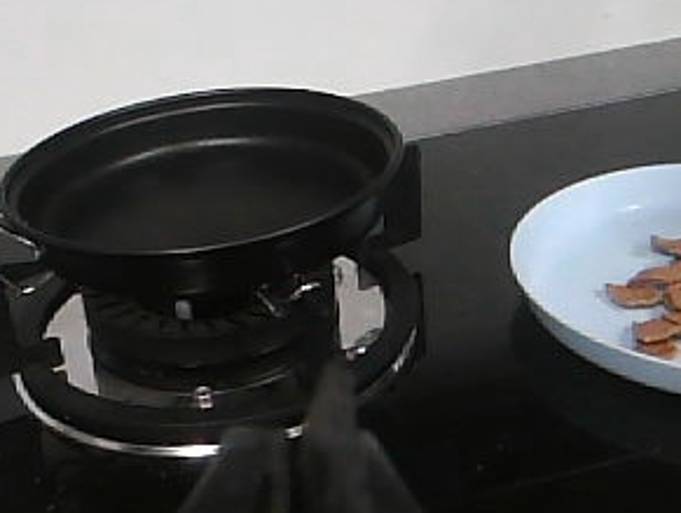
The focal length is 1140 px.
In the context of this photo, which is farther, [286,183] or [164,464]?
[286,183]

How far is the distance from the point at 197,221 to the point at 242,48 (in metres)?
0.278

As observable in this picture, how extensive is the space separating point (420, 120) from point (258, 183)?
241 mm

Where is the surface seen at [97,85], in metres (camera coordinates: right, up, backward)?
(-0.154, 0.108, -0.723)

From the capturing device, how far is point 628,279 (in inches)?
20.30

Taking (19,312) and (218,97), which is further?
(218,97)

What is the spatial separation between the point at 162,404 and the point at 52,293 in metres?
0.087

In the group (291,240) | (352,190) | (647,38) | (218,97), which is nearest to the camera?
(291,240)

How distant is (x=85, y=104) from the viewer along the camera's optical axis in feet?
2.385

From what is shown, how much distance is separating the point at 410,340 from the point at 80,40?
337 mm

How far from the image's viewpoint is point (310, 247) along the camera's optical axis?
1.367 feet

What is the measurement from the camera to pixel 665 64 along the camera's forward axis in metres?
0.792

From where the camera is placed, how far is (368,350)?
0.472 m

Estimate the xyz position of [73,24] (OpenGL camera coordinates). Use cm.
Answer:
(-16.4, 14.2, -70.1)

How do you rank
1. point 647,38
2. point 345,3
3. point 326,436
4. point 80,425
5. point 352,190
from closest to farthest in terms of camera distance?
1. point 326,436
2. point 80,425
3. point 352,190
4. point 345,3
5. point 647,38

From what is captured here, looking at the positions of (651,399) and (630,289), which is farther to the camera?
(630,289)

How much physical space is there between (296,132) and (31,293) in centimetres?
14.1

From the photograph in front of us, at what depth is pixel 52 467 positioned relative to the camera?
0.436 m

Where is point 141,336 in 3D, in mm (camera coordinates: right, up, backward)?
(-79, -32, -452)

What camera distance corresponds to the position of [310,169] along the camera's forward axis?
0.511 metres

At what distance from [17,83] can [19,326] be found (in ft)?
0.937

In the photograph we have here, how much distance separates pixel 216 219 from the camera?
0.490 metres

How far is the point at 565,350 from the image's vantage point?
48.3 cm
